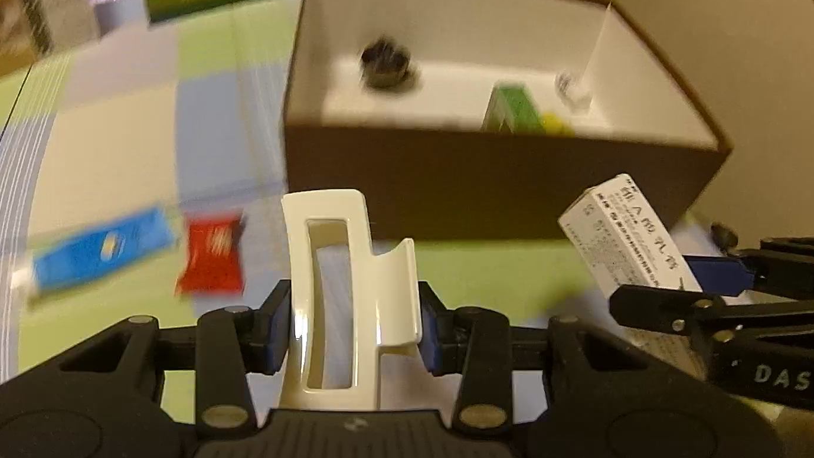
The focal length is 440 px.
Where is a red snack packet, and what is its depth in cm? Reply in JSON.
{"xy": [211, 257], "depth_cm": 28.9}
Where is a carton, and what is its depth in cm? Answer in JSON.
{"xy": [633, 239], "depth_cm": 16.7}
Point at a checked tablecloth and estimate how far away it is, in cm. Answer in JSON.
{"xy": [102, 138], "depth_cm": 37.9}
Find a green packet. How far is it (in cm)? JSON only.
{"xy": [512, 106], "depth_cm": 35.4}
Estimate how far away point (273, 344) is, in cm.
10.8
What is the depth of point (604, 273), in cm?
17.6
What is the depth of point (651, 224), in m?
0.175
